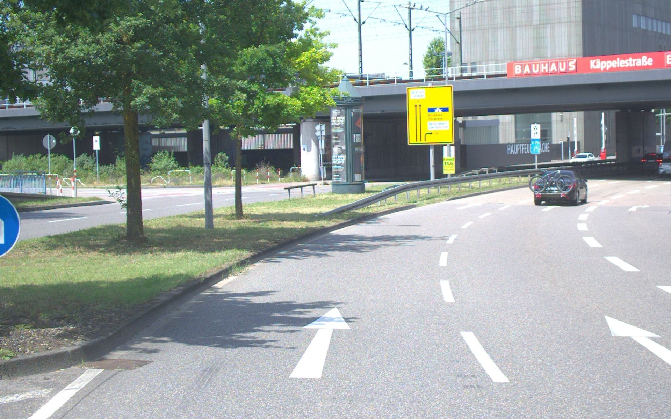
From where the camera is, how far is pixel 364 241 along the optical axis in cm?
2756

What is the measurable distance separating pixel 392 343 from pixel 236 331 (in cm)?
166

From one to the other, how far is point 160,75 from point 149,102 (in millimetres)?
2295

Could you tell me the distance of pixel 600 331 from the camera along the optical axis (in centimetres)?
1275

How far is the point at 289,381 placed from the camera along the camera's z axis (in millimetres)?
9353

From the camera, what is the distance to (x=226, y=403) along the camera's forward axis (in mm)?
8380

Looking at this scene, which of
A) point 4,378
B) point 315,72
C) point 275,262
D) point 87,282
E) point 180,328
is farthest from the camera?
point 315,72

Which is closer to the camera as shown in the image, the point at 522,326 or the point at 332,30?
the point at 522,326

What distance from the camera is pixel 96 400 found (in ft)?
27.9

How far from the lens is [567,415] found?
26.9 ft

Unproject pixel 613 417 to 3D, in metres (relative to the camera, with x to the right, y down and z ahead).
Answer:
(1.90, 1.43, 8.10)

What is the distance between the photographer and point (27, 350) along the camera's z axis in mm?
9785

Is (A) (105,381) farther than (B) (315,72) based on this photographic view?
No

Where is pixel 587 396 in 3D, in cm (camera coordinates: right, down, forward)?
(189, 141, 886)

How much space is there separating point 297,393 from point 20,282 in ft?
28.8

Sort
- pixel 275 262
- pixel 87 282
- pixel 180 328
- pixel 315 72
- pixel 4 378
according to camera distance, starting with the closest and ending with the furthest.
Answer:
pixel 4 378
pixel 180 328
pixel 87 282
pixel 275 262
pixel 315 72

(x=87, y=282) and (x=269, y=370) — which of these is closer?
(x=269, y=370)

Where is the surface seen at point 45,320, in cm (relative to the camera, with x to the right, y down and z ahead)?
(-279, 111, 1160)

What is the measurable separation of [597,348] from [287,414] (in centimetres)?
447

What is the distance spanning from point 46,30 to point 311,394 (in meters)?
13.3

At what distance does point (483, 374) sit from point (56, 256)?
502 inches

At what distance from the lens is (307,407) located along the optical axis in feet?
27.4

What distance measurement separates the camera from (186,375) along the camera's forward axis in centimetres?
958
